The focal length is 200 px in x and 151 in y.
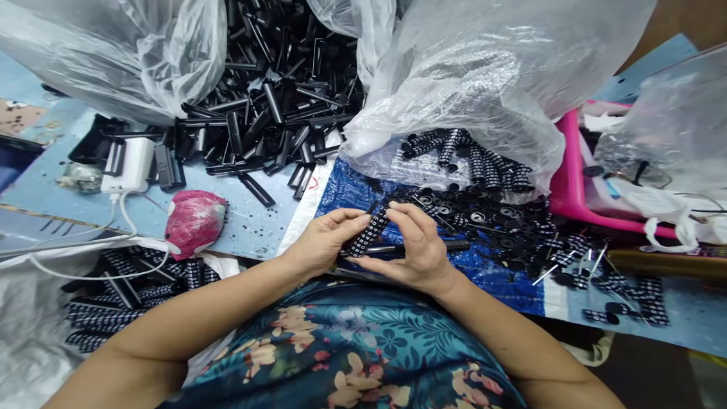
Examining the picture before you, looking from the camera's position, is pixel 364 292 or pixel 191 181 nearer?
pixel 364 292

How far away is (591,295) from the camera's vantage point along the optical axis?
1.251ft

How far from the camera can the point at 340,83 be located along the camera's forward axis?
0.42 meters

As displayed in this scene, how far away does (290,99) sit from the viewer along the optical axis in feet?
1.28

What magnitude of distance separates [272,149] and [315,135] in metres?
0.10

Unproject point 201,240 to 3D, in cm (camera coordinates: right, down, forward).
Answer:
(-25.9, 7.5, 29.5)

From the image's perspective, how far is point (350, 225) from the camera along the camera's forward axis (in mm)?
247

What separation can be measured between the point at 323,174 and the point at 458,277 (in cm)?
30.1

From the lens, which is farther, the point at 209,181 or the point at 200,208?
the point at 209,181

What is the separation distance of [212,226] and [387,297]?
314mm

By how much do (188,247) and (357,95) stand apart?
48.5 cm

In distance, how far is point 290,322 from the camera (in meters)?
0.23

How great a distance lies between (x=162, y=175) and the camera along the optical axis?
0.34 metres

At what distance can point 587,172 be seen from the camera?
350 mm

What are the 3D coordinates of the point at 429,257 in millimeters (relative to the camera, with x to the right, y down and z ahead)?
(71, 77, 227)

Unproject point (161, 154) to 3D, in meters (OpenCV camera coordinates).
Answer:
(-0.395, -0.130, 0.353)

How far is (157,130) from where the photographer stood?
0.39 metres

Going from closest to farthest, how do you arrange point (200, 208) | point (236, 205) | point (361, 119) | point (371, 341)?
point (361, 119) → point (371, 341) → point (200, 208) → point (236, 205)

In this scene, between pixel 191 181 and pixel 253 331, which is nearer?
pixel 253 331

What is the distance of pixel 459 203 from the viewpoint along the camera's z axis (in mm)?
392

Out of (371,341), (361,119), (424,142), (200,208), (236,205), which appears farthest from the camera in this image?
(424,142)

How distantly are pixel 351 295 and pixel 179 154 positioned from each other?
18.04 inches

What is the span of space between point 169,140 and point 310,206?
0.34m
